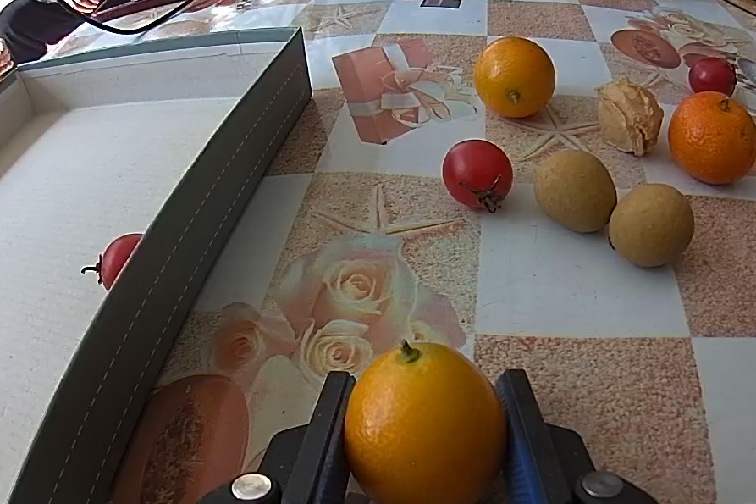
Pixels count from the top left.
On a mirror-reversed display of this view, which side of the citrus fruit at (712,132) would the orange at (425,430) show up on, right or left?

right

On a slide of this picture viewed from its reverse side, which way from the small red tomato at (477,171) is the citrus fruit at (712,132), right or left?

left

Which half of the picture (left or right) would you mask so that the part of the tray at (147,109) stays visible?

right

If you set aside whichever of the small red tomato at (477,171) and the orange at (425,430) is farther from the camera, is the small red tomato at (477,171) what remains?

no

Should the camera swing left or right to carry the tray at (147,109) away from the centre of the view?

right

